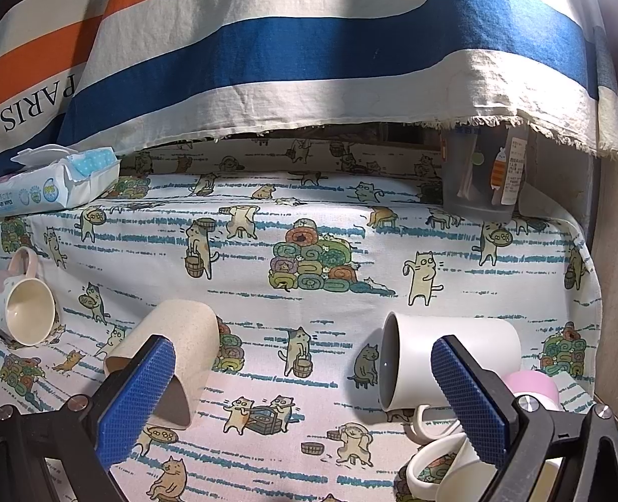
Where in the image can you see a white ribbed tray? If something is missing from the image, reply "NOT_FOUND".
NOT_FOUND
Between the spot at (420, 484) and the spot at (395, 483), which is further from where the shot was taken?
spot at (395, 483)
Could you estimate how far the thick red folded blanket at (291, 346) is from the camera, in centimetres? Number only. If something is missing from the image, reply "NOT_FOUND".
NOT_FOUND
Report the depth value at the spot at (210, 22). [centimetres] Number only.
23.1
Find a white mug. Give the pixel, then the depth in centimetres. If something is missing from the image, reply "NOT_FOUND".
(414, 360), 19.8 centimetres
